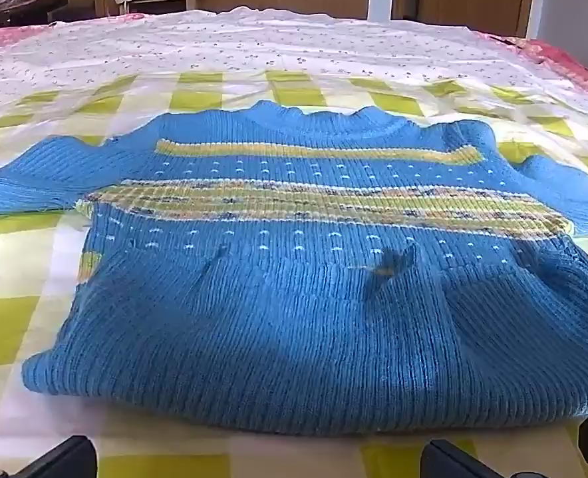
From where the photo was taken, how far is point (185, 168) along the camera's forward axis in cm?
38.3

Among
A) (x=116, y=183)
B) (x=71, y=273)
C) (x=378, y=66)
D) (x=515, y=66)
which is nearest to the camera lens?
(x=71, y=273)

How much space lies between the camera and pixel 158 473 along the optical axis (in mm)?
183

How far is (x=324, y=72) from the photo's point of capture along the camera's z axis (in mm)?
706

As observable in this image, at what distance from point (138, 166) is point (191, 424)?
0.235 metres

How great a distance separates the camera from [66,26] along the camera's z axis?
1182 millimetres

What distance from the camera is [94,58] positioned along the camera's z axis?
32.04 inches

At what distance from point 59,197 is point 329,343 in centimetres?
21.6

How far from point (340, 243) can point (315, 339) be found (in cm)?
8.3

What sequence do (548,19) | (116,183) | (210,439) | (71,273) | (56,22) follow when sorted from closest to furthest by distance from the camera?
(210,439), (71,273), (116,183), (56,22), (548,19)

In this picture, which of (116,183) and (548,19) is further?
(548,19)

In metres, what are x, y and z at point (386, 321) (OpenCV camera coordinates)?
(0.046, 0.040, 0.242)

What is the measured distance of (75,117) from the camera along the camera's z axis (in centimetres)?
48.2

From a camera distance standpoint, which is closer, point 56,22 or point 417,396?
point 417,396

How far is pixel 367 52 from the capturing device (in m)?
0.864

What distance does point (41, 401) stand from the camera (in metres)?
0.207

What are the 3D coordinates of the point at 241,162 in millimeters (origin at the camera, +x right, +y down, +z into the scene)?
(-42, -62, 397)

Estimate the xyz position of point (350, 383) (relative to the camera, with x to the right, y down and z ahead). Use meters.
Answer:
(0.024, 0.060, 0.204)

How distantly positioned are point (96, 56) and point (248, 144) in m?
0.573

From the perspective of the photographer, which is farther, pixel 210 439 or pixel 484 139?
pixel 484 139

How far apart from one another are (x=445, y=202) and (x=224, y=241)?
0.178 m

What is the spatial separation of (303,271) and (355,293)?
0.033m

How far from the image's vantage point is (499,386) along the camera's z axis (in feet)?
0.671
